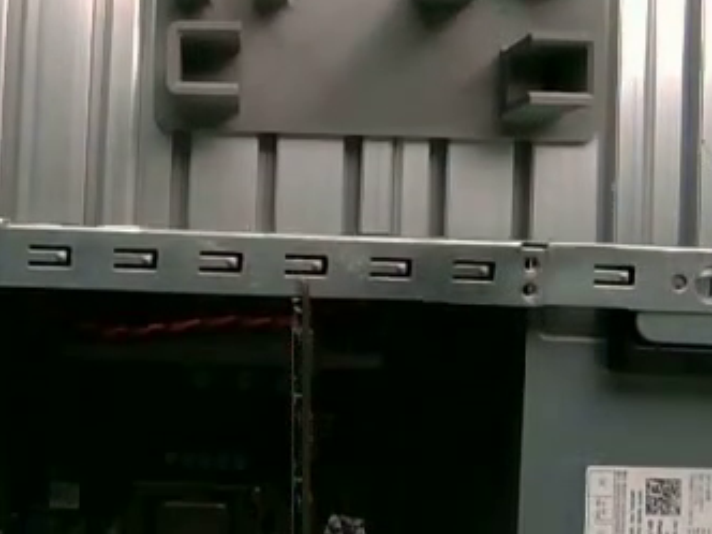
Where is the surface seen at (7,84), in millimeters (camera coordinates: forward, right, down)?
(367, -158, -83)

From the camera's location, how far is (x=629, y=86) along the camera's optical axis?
0.409 metres

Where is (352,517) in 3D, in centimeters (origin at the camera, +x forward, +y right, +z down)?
(38.1, -0.2, 11.0)

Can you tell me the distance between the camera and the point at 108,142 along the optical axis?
374 mm

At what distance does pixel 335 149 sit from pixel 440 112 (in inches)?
1.99

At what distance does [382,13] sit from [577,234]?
0.444 feet

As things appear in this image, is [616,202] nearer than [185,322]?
No

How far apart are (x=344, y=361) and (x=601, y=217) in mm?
212

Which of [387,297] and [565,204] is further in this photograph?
[565,204]

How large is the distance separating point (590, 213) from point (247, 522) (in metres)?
0.209

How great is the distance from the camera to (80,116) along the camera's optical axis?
372 mm

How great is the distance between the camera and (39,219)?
0.370 meters

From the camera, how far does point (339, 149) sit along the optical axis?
1.281 feet

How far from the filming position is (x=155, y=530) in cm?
36.4

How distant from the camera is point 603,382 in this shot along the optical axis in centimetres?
24.7

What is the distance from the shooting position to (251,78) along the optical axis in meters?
0.381

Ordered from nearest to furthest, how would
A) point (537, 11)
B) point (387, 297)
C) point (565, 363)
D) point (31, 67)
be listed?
point (387, 297), point (565, 363), point (31, 67), point (537, 11)

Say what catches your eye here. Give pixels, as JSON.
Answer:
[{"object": "ram", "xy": [299, 421]}]
